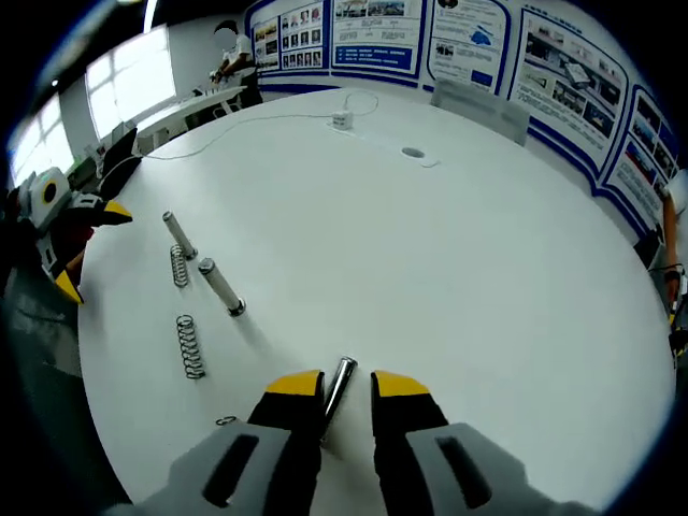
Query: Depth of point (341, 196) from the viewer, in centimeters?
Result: Somewhere near 25.9 centimeters.
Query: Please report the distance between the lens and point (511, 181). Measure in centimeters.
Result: I'd say 33.7 centimeters.
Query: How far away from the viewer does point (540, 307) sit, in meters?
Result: Depth: 0.171 meters.
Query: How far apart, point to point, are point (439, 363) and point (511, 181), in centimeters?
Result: About 39.7 centimeters.
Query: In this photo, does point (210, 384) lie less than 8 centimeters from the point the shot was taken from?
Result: no
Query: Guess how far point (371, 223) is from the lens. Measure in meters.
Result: 0.231 meters, roughly.
